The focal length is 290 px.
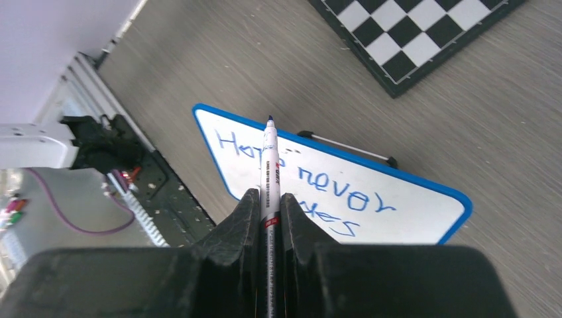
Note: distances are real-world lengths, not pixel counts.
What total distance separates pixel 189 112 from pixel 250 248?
1.693 ft

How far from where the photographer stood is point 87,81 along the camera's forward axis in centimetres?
66.1

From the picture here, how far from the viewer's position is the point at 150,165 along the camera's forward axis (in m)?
0.574

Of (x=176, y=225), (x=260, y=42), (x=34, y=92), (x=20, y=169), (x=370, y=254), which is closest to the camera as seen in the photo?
(x=370, y=254)

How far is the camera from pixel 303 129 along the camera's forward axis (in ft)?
1.551

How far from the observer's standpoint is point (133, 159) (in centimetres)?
56.5

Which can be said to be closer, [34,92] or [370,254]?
[370,254]

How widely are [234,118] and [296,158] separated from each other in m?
0.079

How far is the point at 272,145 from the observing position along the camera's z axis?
166mm

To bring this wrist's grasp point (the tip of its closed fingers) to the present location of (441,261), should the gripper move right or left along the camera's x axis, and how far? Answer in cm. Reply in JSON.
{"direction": "right", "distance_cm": 2.2}

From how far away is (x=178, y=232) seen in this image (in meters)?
0.549

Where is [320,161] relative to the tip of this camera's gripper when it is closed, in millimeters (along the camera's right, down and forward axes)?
(46, -19, 136)

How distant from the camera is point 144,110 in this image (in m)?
0.599

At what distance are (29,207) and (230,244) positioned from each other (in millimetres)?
895

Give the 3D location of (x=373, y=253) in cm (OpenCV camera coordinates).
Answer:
(1.1, 1.1, 3.4)

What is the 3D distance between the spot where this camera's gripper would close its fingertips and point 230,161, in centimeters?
24.7

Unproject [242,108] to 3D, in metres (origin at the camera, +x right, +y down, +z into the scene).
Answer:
(-0.063, -0.096, 0.516)

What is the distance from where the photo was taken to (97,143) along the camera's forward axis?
46.9cm

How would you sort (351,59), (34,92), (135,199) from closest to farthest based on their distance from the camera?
(351,59) → (135,199) → (34,92)

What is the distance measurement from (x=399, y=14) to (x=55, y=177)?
31.89 inches

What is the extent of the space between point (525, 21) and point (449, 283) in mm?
496

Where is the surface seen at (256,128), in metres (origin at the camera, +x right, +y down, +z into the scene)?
(-0.022, -0.035, 0.299)

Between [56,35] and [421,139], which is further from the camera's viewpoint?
[56,35]

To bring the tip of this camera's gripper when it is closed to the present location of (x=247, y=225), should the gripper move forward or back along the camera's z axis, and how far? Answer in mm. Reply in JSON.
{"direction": "back", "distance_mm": 52}

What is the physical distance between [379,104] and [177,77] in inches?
15.30

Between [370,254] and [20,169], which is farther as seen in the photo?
[20,169]

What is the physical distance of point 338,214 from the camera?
0.349 m
